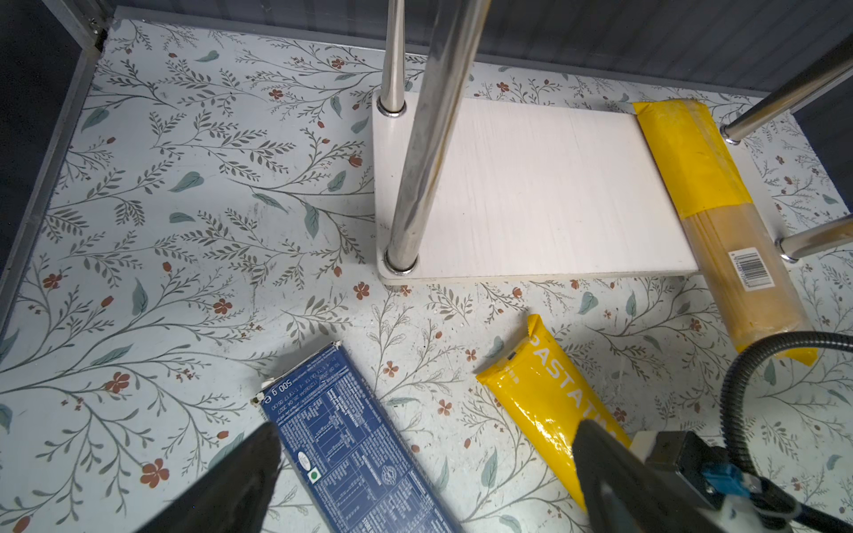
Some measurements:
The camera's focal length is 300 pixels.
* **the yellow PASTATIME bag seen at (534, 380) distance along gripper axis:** 14.7cm.
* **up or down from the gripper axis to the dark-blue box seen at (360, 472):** Down.
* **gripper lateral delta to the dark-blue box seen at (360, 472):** Left by 5.0cm.
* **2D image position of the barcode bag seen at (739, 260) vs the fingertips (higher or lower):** Higher.
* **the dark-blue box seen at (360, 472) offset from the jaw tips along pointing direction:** 8.0cm.
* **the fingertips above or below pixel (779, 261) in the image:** Below.
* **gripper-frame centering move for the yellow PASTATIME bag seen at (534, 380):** Right by 10.5cm and down by 13.1cm.
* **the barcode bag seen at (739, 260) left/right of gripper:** Right.
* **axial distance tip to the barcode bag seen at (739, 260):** 20.3cm.
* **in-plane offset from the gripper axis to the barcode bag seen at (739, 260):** Right by 31.4cm and down by 4.1cm.
